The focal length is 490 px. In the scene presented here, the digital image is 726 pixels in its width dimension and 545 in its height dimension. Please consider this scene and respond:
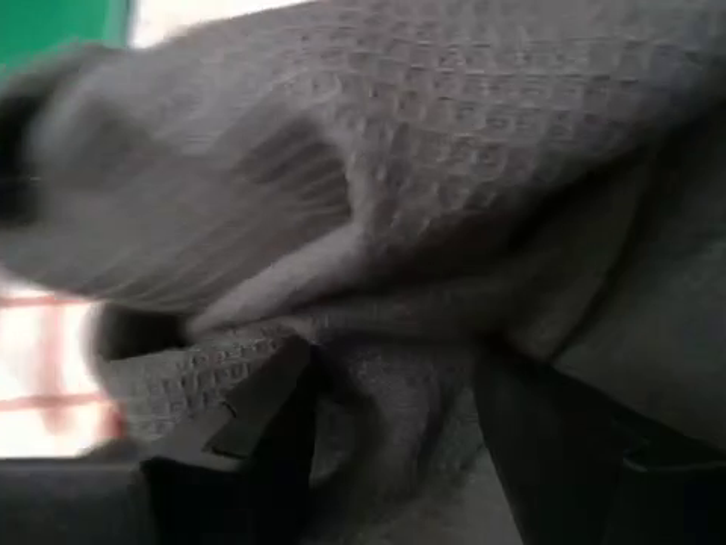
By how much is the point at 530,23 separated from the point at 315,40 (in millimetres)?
37

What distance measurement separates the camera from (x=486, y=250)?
9.5 centimetres

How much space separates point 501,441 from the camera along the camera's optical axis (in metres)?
0.09

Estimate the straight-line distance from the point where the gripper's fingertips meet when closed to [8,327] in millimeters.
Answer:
230

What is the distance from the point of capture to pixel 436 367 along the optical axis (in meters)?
0.10

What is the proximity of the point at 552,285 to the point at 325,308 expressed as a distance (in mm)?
46

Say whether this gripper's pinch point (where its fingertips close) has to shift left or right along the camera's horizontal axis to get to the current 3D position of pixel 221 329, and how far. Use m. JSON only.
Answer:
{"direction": "left", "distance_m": 0.036}

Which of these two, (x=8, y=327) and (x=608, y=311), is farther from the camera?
(x=8, y=327)

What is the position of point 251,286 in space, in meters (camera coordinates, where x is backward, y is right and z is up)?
(-0.097, -0.022, -0.003)

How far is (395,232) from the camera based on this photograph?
87 mm

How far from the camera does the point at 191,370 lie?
0.10 metres

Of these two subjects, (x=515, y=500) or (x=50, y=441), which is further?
(x=50, y=441)

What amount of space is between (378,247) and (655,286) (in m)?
0.06

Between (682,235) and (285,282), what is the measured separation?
0.263 ft

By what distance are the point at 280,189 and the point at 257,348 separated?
0.105 ft

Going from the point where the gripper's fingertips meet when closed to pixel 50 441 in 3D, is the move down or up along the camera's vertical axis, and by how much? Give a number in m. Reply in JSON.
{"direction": "down", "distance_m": 0.060}

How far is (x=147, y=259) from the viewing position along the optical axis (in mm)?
97

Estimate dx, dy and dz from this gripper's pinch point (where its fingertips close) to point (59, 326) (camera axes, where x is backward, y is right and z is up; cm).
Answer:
(-13.5, -16.2, -0.7)

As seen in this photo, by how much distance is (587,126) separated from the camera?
82 millimetres

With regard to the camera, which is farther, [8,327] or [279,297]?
[8,327]

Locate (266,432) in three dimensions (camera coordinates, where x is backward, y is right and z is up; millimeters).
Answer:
(-64, -13, -21)

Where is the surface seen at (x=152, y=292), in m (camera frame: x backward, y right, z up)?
(-0.099, -0.043, -0.004)

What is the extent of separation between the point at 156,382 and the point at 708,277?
111 mm

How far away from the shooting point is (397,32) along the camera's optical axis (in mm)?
86

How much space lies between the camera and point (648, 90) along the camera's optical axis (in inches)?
3.17
